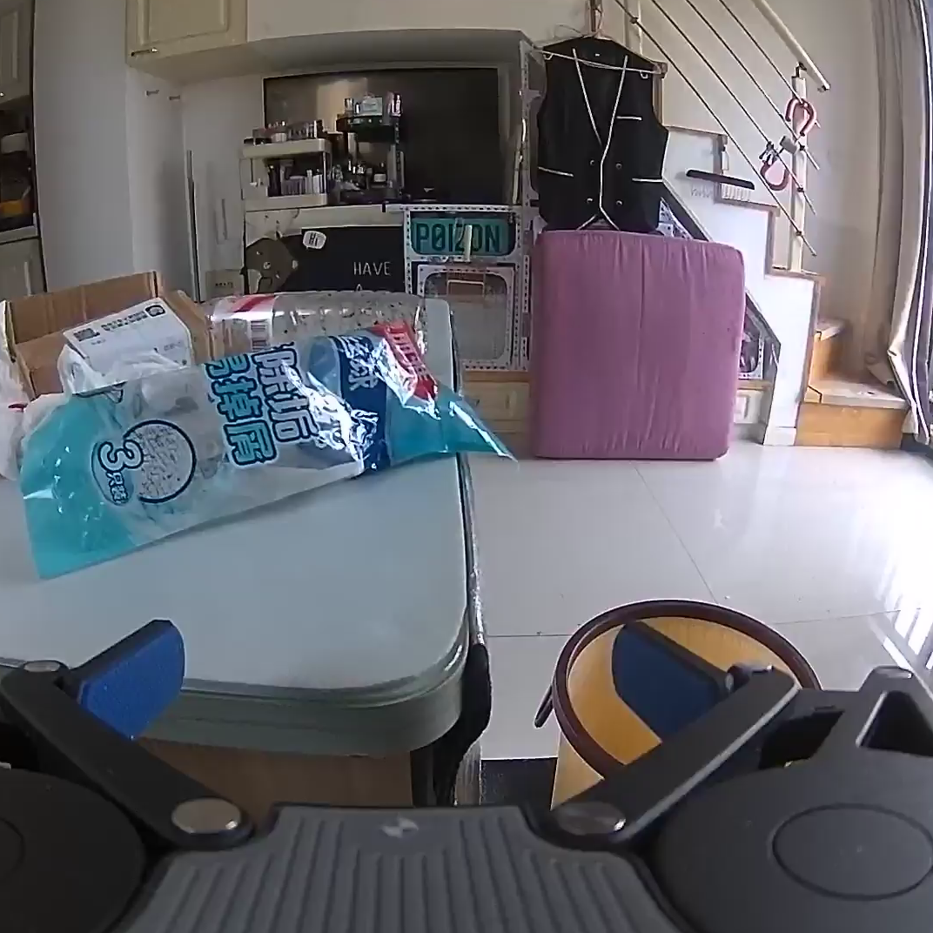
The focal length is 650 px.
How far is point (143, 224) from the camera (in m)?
2.21
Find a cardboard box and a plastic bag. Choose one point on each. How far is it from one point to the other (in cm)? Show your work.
Cardboard box: pixel (34, 321), depth ≈ 39.8 cm
Plastic bag: pixel (126, 466), depth ≈ 24.3 cm
Gap in the image plane ≈ 18.1 cm
Depth gap = 39.8 - 24.3 = 15.5 cm
Straight-line distance = sqrt(gap in the image plane^2 + depth gap^2) = sqrt(18.1^2 + 15.5^2) = 23.8 cm
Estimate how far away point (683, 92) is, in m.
1.80
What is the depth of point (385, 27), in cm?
179.0
